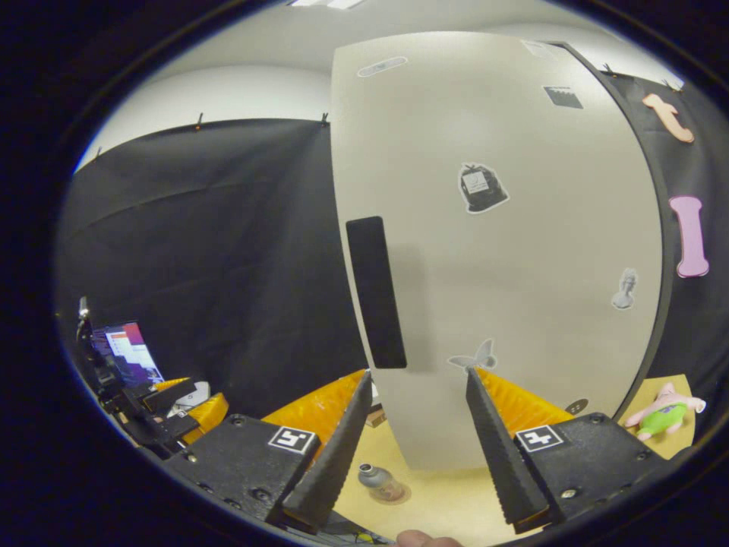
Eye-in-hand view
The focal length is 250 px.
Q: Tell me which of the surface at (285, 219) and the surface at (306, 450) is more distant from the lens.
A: The surface at (285, 219).
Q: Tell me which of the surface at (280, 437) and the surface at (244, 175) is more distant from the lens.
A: The surface at (244, 175).
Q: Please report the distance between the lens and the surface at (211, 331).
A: About 809 millimetres.
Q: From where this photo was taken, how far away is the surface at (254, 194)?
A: About 841 millimetres.
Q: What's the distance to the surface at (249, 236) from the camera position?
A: About 844 millimetres.
